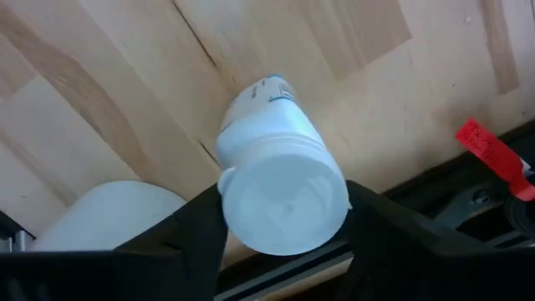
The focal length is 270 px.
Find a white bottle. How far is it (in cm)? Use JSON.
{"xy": [267, 159], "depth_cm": 8.7}
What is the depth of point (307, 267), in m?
0.187
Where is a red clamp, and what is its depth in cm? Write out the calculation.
Location: (489, 155)
Endpoints: (492, 169), (511, 149)
Apparent size = sqrt((511 - 492)^2 + (169 - 149)^2) = 28 px
Actual size ≈ 1.4 cm
Distance = focal length * actual size / apparent size = 270 * 1.4 / 28 = 13.5 cm
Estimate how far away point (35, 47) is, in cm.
15.0
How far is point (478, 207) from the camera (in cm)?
15.4
